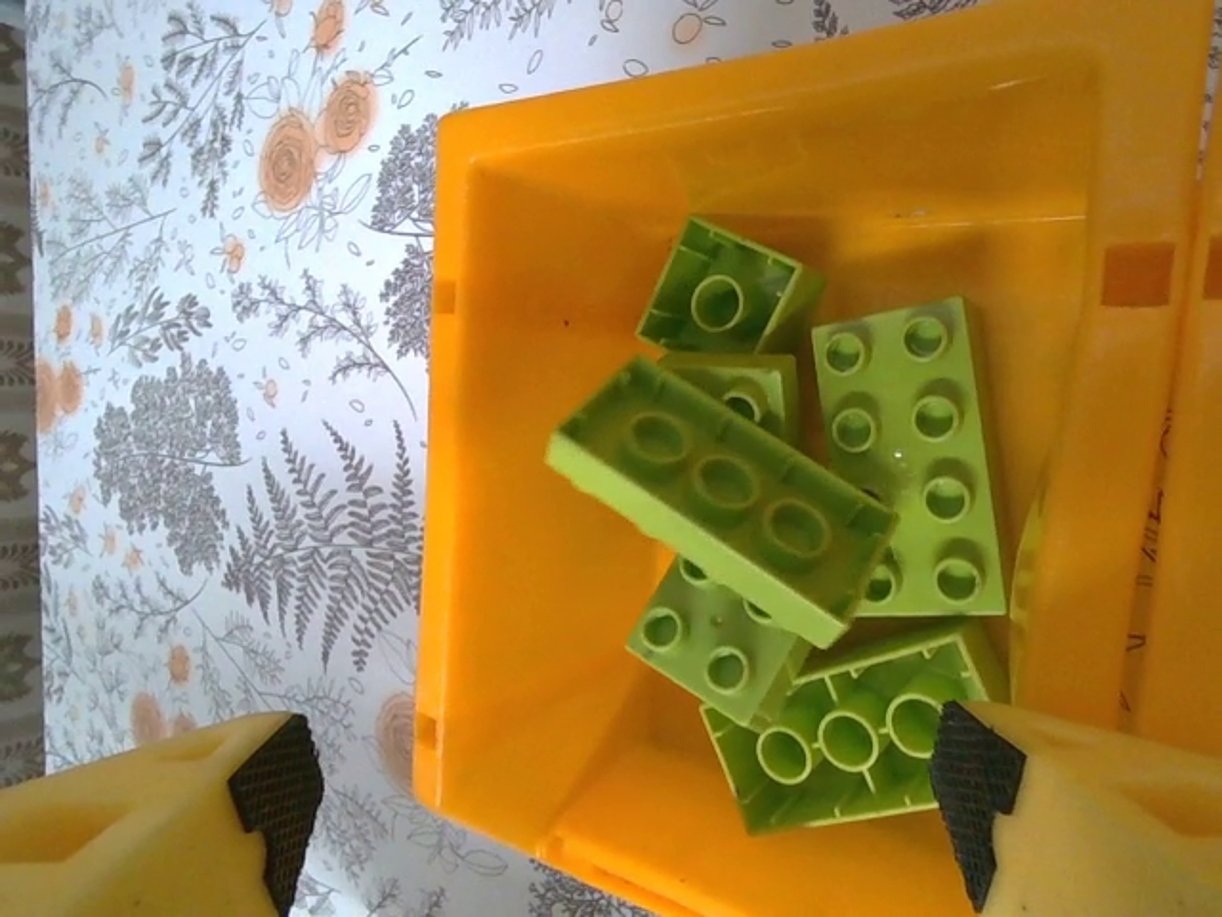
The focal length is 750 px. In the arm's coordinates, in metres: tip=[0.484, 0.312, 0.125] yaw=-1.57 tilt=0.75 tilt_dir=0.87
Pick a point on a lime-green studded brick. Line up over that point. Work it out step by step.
Lime-green studded brick: pixel (902, 392)
Going straight down, the gripper lands at: (812, 640)
Offset right in the image ≈ 0.014 m
Offset up in the image ≈ 0.049 m
Image right, in the arm's axes = (cos(yaw), sin(yaw)) = (cos(-1.57), sin(-1.57)) = (0.001, -1.000)
Image up, in the arm's axes = (-sin(yaw), cos(yaw)) = (1.000, 0.001)
Move = offset right × image right + offset up × image up = 0.014 × (0.001, -1.000) + 0.049 × (1.000, 0.001) = (0.049, -0.014) m
Goal = tip + move = (0.484, 0.312) + (0.049, -0.014) = (0.533, 0.298) m
Length of the move = √(0.049² + (-0.014)²) = 0.051 m
Lined up before the move (within 0.02 m)? 0.051 ≥ 0.02, so no
